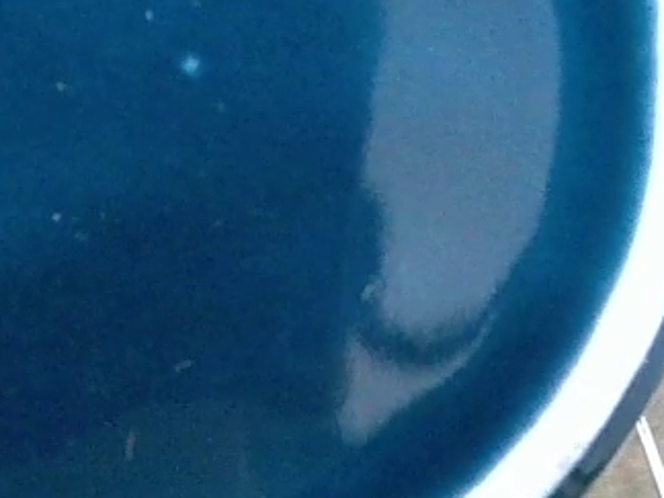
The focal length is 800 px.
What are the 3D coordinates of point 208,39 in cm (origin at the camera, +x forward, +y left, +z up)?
(6.6, 1.0, 1.7)

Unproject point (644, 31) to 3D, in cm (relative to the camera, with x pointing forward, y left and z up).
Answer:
(6.8, -2.6, 1.8)

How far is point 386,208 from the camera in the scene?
0.069 m

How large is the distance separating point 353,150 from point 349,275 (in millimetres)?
11

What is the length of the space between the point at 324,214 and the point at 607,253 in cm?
2.4

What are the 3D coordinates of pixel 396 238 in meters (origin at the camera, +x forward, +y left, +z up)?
(0.069, -0.005, 0.001)

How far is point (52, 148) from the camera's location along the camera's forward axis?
0.210 feet

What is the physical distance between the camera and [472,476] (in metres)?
0.063

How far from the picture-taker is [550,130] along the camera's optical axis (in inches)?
2.79

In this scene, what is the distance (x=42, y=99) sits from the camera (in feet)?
0.211

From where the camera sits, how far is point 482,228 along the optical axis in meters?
0.069

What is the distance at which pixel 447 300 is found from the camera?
0.224ft

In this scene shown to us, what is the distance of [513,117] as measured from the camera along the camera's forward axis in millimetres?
70

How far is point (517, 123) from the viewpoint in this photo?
7.0cm
